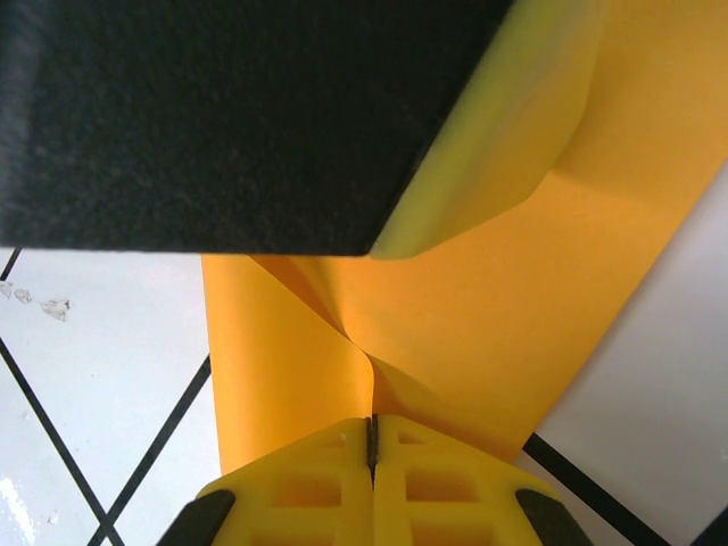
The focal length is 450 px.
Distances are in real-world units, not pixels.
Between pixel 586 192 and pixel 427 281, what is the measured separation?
0.035 m

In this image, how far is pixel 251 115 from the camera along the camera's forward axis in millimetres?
36

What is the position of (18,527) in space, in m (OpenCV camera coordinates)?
(-0.113, 0.082, 0.146)

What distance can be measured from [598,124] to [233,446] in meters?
0.106

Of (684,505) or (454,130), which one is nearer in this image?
(454,130)

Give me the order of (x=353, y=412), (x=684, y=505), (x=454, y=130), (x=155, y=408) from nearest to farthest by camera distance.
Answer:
(x=454, y=130) → (x=684, y=505) → (x=353, y=412) → (x=155, y=408)

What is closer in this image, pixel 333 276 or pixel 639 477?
pixel 639 477

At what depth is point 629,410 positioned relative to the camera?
0.078m

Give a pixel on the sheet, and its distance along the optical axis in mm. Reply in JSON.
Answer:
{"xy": [489, 296], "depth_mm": 90}

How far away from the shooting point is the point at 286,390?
10.6 centimetres

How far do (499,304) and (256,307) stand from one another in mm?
58

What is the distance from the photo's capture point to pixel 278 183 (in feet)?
0.129

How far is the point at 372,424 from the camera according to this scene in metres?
0.085

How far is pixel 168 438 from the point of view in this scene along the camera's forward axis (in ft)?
0.403

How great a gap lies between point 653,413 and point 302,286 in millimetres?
75

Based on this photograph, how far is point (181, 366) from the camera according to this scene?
0.124 metres

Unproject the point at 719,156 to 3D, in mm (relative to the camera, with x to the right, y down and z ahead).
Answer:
(60, -20, 75)

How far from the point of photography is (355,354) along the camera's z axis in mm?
101
